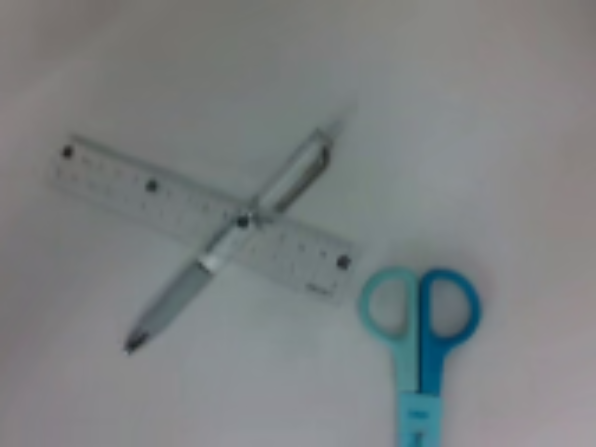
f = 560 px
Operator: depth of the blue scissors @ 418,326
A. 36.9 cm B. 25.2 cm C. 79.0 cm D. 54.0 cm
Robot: B
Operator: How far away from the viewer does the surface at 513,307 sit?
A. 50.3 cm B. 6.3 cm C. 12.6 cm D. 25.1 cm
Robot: D
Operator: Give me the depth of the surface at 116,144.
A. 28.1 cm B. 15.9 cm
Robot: A
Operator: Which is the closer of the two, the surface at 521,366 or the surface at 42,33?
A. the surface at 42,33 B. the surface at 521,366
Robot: B
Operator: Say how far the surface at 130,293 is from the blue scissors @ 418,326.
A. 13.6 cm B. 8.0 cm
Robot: A
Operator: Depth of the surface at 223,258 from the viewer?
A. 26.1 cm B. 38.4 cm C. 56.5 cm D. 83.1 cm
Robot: A
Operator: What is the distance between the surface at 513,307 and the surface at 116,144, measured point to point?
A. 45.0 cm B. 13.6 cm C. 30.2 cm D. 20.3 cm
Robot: D
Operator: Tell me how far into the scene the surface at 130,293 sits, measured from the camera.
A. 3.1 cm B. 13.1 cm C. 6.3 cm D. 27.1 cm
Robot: D
